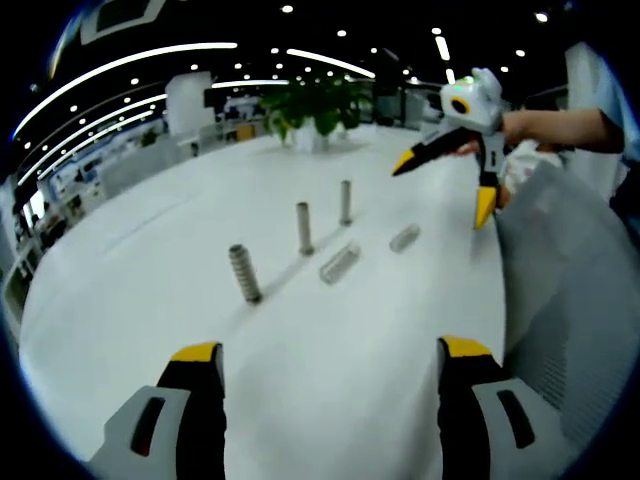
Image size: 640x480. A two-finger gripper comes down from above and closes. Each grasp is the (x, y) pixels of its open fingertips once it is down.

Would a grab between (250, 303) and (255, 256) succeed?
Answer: Yes

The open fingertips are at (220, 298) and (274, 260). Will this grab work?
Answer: Yes

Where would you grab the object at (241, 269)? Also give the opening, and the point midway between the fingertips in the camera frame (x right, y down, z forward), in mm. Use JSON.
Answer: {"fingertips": [[224, 285], [271, 271]], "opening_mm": 41, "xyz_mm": [-64, 27, 163]}

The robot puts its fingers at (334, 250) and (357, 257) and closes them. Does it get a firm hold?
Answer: Yes

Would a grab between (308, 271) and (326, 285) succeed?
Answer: No

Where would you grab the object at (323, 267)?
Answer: [[328, 256], [349, 264]]

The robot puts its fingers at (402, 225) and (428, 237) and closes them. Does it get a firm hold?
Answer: Yes

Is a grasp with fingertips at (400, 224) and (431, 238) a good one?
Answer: Yes

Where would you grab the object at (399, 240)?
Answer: [[394, 224], [433, 242]]

